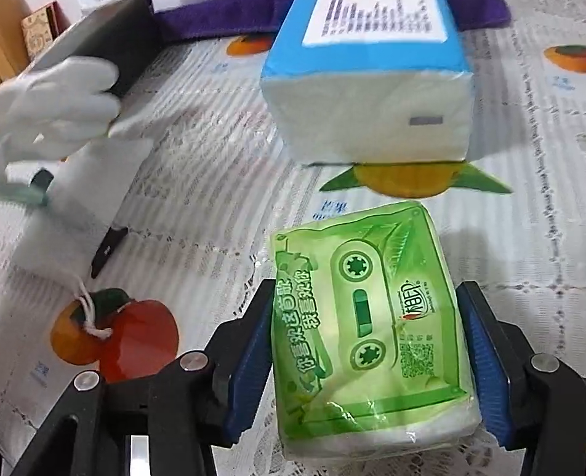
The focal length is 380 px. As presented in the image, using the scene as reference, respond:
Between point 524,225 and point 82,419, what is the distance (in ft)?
0.547

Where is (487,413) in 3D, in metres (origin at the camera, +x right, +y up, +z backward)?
(0.043, -0.043, -0.074)

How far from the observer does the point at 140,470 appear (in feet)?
0.397

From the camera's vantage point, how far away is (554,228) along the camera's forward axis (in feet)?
0.439

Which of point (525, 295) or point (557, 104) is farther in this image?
point (557, 104)

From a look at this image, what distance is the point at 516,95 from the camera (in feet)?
0.597

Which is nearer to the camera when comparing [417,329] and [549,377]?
[549,377]

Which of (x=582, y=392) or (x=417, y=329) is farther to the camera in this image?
(x=417, y=329)

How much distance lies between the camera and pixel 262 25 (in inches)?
10.72

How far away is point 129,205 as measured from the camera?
0.668ft

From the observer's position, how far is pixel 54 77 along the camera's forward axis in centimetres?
17.6

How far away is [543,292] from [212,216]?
5.94 inches

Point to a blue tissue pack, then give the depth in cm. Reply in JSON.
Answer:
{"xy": [369, 69], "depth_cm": 13.3}

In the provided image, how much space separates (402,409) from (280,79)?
127 mm

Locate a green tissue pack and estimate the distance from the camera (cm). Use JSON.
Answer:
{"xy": [372, 328], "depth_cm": 9.9}

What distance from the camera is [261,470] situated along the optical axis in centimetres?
11.5

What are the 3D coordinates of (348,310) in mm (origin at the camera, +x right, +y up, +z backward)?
(15, -20, -103)

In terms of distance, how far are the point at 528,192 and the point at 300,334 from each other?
121 millimetres

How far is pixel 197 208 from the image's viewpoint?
7.44 inches
